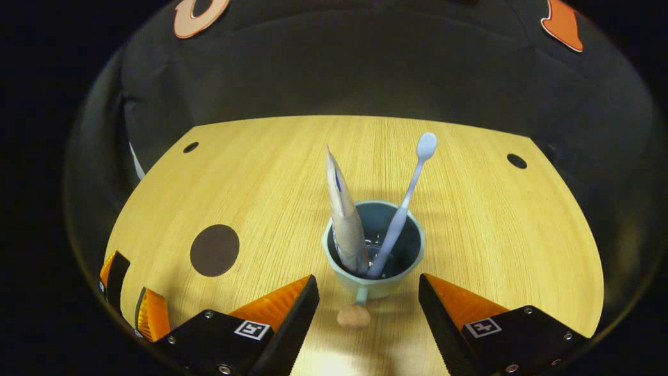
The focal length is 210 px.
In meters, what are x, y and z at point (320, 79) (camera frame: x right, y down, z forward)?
(-0.037, -0.261, 0.376)

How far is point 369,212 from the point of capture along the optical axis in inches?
7.00

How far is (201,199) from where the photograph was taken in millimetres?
316

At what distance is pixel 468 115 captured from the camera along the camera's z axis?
37.0cm

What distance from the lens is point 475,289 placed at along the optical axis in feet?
0.543

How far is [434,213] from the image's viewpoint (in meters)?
0.253

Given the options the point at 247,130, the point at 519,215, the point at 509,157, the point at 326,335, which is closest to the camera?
the point at 326,335

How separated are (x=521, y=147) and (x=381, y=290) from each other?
506 millimetres

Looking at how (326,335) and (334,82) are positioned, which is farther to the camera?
(334,82)

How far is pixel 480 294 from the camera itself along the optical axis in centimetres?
15.9

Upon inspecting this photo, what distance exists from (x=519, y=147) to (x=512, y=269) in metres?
0.372

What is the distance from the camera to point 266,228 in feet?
0.863

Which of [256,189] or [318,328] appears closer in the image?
[318,328]

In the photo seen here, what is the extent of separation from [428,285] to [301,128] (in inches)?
16.39

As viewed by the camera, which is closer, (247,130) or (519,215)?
(519,215)

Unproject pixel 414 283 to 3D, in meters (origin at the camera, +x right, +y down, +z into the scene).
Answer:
(0.086, 0.122, 0.191)

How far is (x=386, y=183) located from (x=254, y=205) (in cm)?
20.7

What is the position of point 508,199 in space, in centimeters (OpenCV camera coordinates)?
(28.5, 2.1, 24.3)

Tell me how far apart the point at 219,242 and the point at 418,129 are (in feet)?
1.472

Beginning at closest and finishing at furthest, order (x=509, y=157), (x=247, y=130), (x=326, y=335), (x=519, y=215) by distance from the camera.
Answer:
(x=326, y=335), (x=519, y=215), (x=509, y=157), (x=247, y=130)

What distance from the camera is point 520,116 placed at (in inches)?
11.99

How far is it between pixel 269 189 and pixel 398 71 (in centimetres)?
34.3

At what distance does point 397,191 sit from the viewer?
0.294 metres
